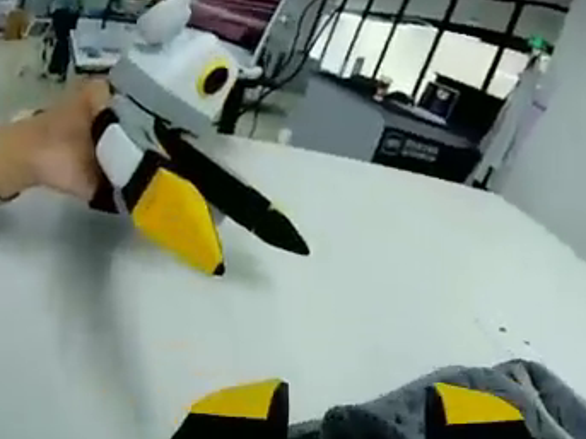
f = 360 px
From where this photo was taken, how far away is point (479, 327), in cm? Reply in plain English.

Point (479, 327) has a depth from the camera of 32.8 cm.

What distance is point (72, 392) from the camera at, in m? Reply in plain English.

Point (72, 392) lies at roughly 0.159 m from the camera.

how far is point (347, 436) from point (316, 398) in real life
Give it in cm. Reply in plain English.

A straight line from point (316, 398) to point (347, 436) would be 8.6 cm long.

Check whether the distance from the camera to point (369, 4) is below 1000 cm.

yes

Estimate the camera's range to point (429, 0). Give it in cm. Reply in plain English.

From the lens, point (429, 0) is about 401.9 cm away.

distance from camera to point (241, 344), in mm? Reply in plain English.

In this image, the depth of point (241, 344) is roughly 237 mm.

